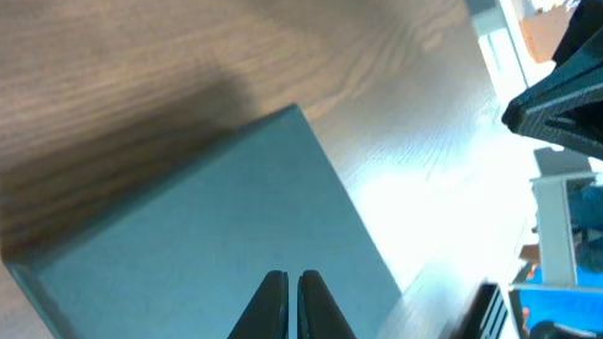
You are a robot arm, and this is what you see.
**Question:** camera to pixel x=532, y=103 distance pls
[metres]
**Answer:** 0.185 m

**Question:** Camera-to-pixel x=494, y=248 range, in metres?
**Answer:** 0.738 m

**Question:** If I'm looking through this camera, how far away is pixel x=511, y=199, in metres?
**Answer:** 0.838 m

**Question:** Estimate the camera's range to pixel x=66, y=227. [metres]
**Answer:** 0.263 m

